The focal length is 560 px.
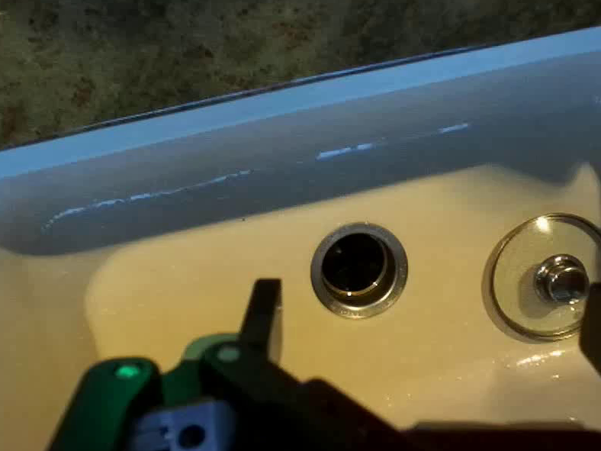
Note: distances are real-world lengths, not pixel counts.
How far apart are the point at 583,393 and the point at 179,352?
1.626 feet

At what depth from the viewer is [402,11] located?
14.74 inches

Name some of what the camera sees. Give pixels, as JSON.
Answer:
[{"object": "glass lid", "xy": [531, 272]}]

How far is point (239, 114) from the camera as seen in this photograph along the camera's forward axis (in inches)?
15.03

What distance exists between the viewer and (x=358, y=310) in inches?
25.32

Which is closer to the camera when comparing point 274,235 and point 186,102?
point 186,102

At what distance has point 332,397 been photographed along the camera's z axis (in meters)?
0.093

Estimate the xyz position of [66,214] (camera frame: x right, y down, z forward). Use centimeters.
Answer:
(-23.8, -1.0, 58.3)

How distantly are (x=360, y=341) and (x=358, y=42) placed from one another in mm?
377

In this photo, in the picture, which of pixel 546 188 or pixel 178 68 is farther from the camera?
pixel 546 188

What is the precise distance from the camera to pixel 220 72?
14.61 inches

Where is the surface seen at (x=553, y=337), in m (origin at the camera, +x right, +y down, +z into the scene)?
(0.308, 0.137, 0.665)

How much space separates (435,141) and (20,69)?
0.406m

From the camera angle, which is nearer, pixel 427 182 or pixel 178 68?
pixel 178 68

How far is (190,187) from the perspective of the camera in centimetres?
59.6

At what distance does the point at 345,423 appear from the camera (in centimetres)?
8.6

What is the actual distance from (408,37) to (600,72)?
246mm

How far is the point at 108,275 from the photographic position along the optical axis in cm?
60.9
